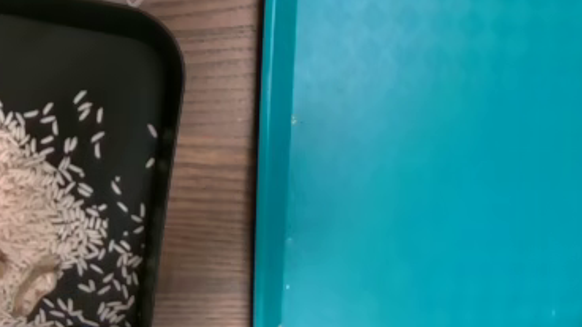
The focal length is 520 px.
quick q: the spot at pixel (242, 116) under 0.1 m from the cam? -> No.
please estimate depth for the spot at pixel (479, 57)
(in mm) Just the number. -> 267
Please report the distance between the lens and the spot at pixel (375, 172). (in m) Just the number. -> 0.267
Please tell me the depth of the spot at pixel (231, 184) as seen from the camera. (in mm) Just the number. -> 258
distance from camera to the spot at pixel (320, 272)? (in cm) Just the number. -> 27.1
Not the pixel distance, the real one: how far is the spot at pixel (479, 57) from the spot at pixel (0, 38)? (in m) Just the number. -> 0.229
